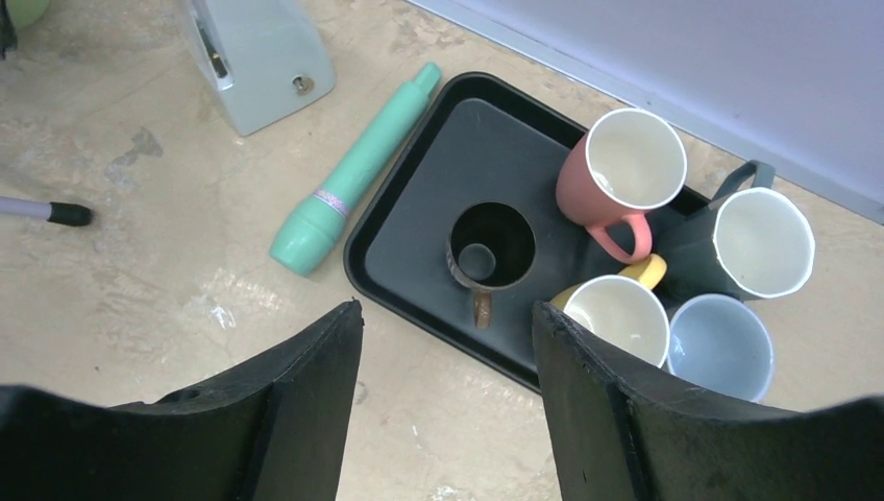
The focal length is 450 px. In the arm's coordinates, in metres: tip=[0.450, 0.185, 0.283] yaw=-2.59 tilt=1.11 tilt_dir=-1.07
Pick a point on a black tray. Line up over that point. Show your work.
Black tray: at (489, 145)
Spot straight below the gripper: (417, 372)
Gap right in the picture ≈ 0.065 m
Gap up in the picture ≈ 0.214 m
Picture right, in the arm's axes = (cos(yaw), sin(yaw)) = (cos(-2.59), sin(-2.59)) = (-0.852, -0.524)
Picture up, in the arm's axes = (-sin(yaw), cos(yaw)) = (0.524, -0.852)
Move = gap right × picture right + gap up × picture up = 0.065 × (-0.852, -0.524) + 0.214 × (0.524, -0.852) = (0.057, -0.216) m
Target = tip + move = (0.450, 0.185) + (0.057, -0.216) = (0.507, -0.031) m
Distance to move = √(0.057² + (-0.216)²) = 0.223 m
Lined up to begin with (within 0.02 m)? 0.223 ≥ 0.02, so no
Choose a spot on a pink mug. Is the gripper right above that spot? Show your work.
Pink mug: at (624, 169)
Spot straight below the gripper: (417, 372)
Gap right in the picture ≈ 0.183 m
Gap up in the picture ≈ 0.177 m
Picture right, in the arm's axes = (cos(yaw), sin(yaw)) = (cos(-2.59), sin(-2.59)) = (-0.852, -0.524)
Picture up, in the arm's axes = (-sin(yaw), cos(yaw)) = (0.524, -0.852)
Move = gap right × picture right + gap up × picture up = 0.183 × (-0.852, -0.524) + 0.177 × (0.524, -0.852) = (-0.063, -0.247) m
Target = tip + move = (0.450, 0.185) + (-0.063, -0.247) = (0.387, -0.062) m
Distance to move = √((-0.063)² + (-0.247)²) = 0.255 m
Lined up (within 0.02 m)? 0.255 ≥ 0.02, so no
